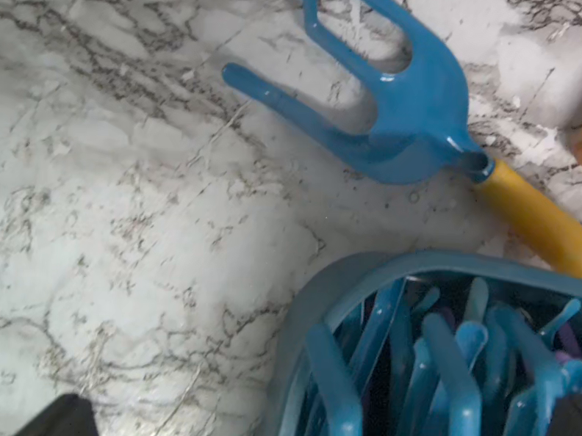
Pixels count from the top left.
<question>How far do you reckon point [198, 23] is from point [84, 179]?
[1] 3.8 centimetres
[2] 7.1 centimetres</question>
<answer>[2] 7.1 centimetres</answer>
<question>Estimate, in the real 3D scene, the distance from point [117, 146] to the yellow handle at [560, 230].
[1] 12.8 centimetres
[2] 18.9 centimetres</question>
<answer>[2] 18.9 centimetres</answer>
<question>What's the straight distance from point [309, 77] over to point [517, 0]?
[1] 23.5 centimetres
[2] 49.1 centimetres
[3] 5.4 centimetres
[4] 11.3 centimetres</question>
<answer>[4] 11.3 centimetres</answer>
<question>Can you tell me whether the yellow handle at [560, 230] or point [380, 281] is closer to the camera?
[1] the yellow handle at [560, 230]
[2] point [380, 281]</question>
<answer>[2] point [380, 281]</answer>
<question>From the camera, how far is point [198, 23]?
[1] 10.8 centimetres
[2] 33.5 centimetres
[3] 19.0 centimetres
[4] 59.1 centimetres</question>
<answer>[3] 19.0 centimetres</answer>
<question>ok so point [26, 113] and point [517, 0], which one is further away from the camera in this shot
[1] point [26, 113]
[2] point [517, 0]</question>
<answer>[2] point [517, 0]</answer>
